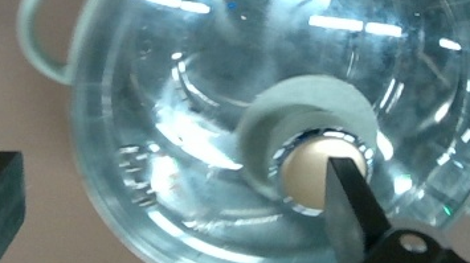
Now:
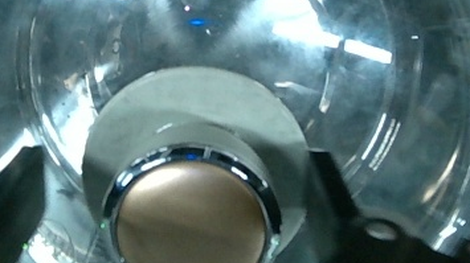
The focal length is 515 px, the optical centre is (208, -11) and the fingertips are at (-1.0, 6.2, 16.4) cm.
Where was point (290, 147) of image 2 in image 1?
[365, 117]
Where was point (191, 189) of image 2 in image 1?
[326, 152]
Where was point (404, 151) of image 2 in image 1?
[410, 98]
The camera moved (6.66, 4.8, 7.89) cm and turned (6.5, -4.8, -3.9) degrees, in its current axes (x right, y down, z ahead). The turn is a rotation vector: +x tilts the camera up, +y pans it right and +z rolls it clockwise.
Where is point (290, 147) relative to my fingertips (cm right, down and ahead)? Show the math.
Same point in image 1: (365, 117)
Lens distortion: small
Corrected for the turn = (365, 117) rotated by (-6.5, 4.8, 3.9) degrees = (409, 199)
Parallax in x = 409 - 290 = 119 px
Pixels from centre = 409 - 208 = 201 px
Depth = (focal length × move right - pixels from centre × move ahead) / parallax = (515 × 6.66 - 201 × 7.89) / 119 = (3429.9 - 1585.89) / 119 = 1844.01 / 119 = 15.5 cm
Right of the camera = (x - centre x) × depth / focal length = (290 - 208) × 15.5 / 515 = 2.5 cm
Down from the camera = (y - centre y) × depth / focal length = (147 - (-11)) × 15.5 / 515 = 4.8 cm
Offset = (right, down, depth) - fingertips = (2.5, 4.8, 15.5) - (-1.0, 6.2, 16.4) = (3.5, -1.4, -0.9) cm
Between the fingers? maybe
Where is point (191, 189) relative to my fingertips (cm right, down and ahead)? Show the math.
Same point in image 1: (326, 152)
Lens distortion: small
Corrected for the turn = (326, 152) rotated by (-6.5, 4.8, 3.9) degrees = (365, 234)
Parallax in x = 365 - 191 = 174 px
Pixels from centre = 365 - 208 = 157 px
Depth = (focal length × move right - pixels from centre × move ahead) / parallax = (515 × 6.66 - 157 × 7.89) / 174 = (3429.9 - 1238.73) / 174 = 2191.17 / 174 = 12.6 cm
Right of the camera = (x - centre x) × depth / focal length = (191 - 208) × 12.6 / 515 = -0.4 cm
Down from the camera = (y - centre y) × depth / focal length = (189 - (-11)) × 12.6 / 515 = 4.9 cm
Offset = (right, down, depth) - fingertips = (-0.4, 4.9, 12.6) - (-1.0, 6.2, 16.4) = (0.6, -1.3, -3.8) cm
Between the fingers? maybe
